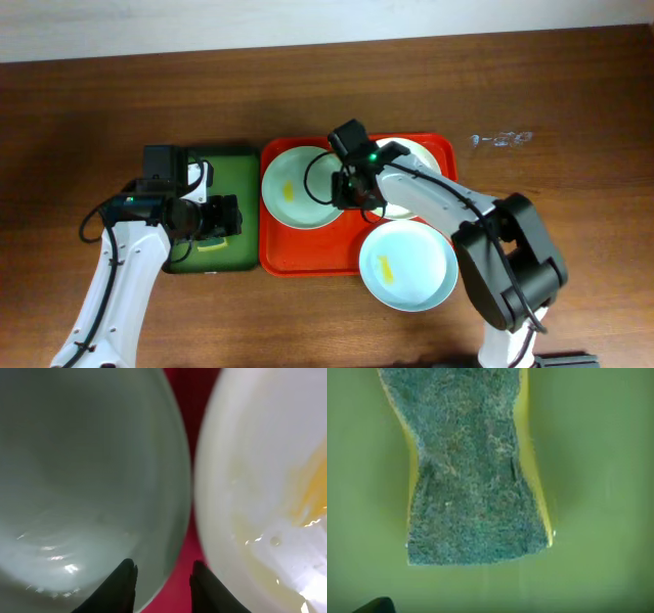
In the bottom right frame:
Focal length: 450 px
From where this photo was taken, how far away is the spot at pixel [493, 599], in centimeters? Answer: 20.9 cm
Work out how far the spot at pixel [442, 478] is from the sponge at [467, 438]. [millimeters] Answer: 17 mm
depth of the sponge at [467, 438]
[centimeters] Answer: 16.7 cm
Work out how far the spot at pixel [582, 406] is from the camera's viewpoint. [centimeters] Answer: 18.5 cm
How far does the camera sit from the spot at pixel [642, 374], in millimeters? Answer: 179 mm
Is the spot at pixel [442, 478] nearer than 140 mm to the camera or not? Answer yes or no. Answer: no
